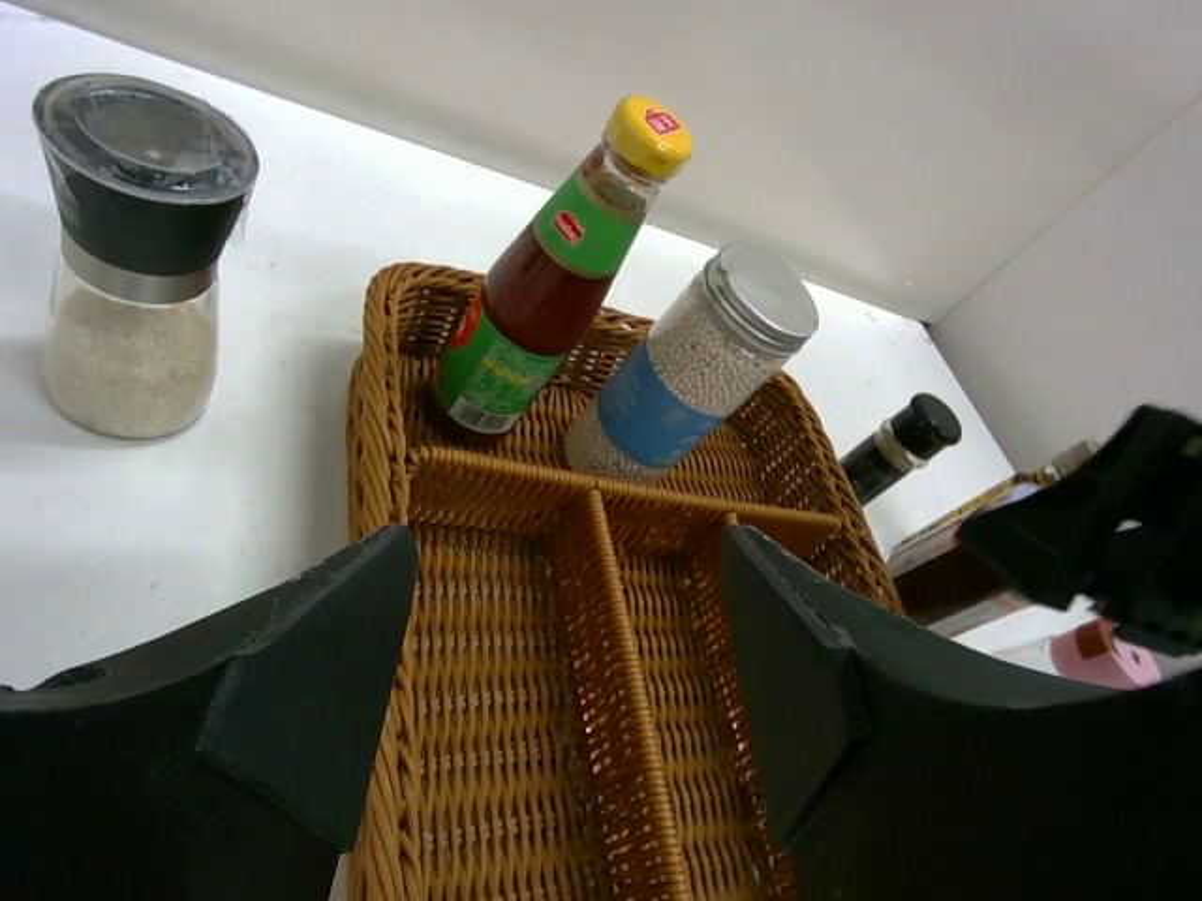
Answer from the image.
> quick check: the table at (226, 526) or the grinder closer to cam?
grinder
> Along the viewing direction, how far away is the tray in inches? Number only.
12
> Jaw opening for the sauce bottle in inches? Number only.
2
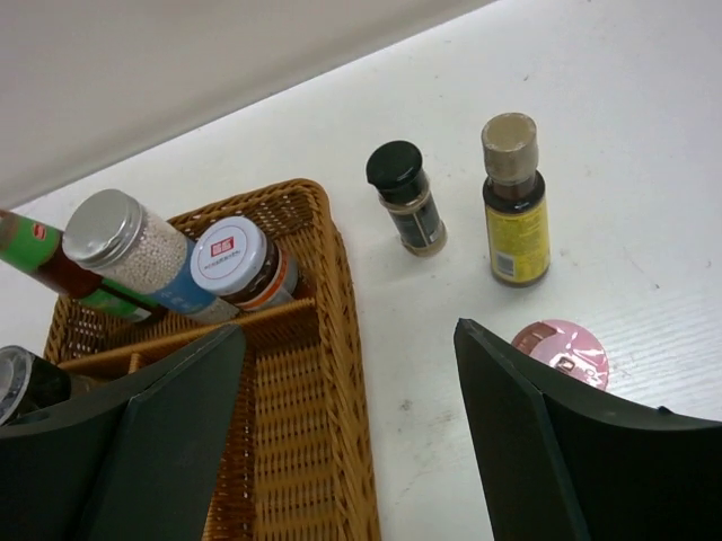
> quick check: the small dark bottle at (406, 210) or the yellow bottle at (516, 203) closer to cam?
yellow bottle
> Along the viewing direction, how far away is the pink-capped bottle at (561, 353) in inches? Number only.
8
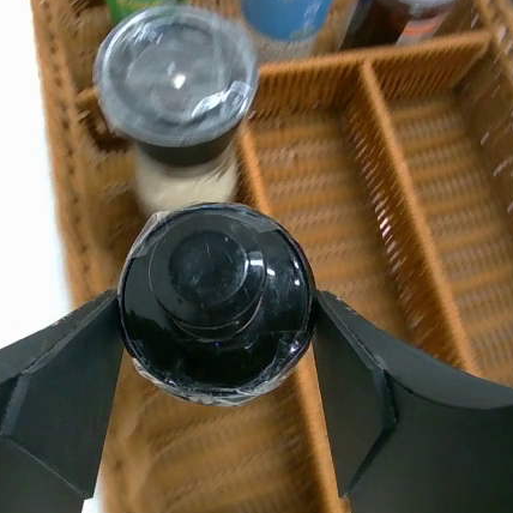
> quick check: the black-capped shaker or the wicker tray closer to cam?
black-capped shaker
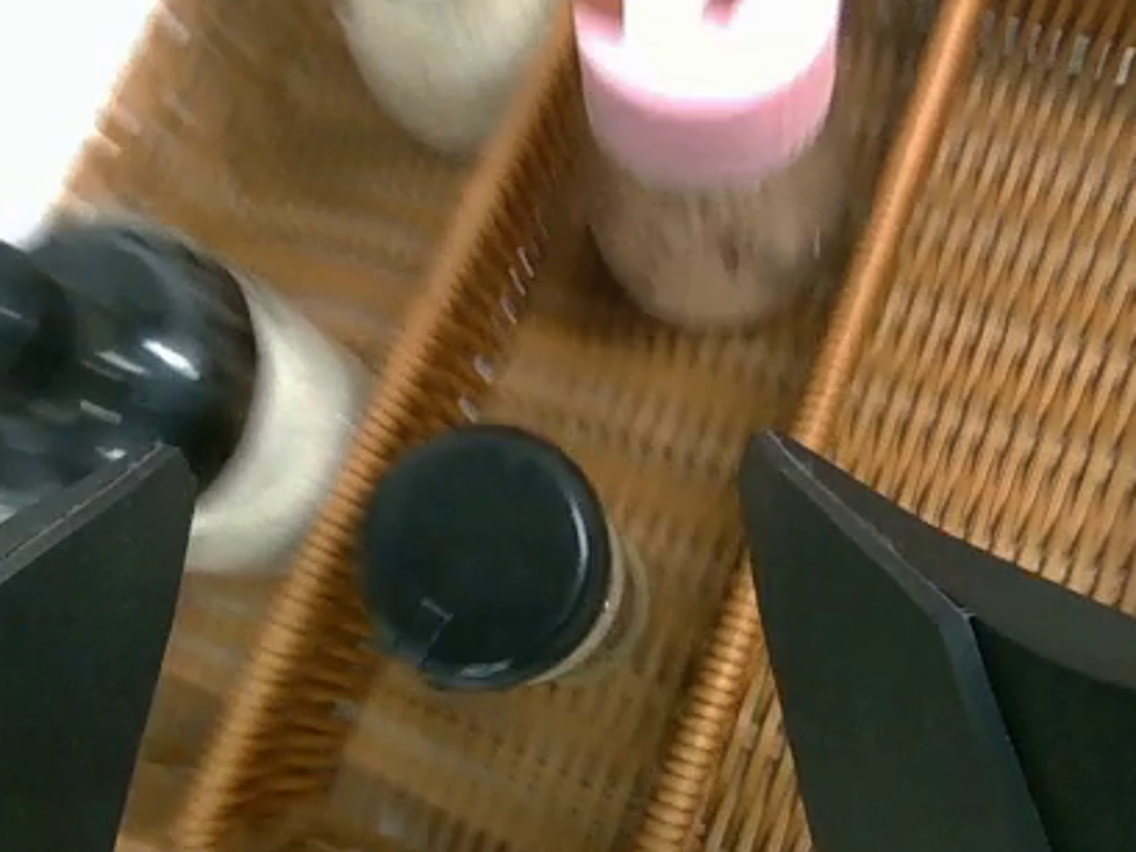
> quick check: the wicker tray or the black-capped bottle closer to cam?
black-capped bottle
